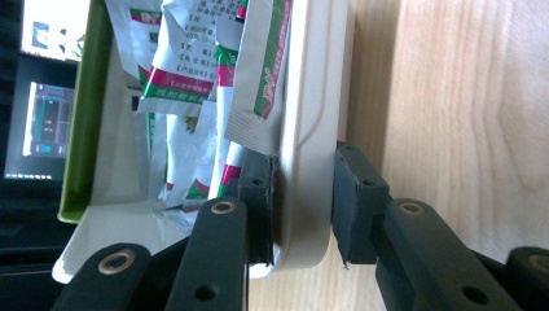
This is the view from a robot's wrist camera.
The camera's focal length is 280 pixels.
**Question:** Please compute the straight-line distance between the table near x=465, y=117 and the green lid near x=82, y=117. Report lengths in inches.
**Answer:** 7.6 in

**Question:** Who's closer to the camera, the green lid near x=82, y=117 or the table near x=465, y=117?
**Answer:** the table

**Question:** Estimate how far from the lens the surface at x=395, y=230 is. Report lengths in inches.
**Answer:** 2.5 in

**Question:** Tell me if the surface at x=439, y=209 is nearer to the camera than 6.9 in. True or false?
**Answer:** true

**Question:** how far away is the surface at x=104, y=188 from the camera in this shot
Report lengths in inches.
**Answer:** 6.9 in

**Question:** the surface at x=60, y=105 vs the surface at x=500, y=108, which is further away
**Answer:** the surface at x=60, y=105

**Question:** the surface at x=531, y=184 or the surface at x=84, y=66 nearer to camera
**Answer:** the surface at x=531, y=184

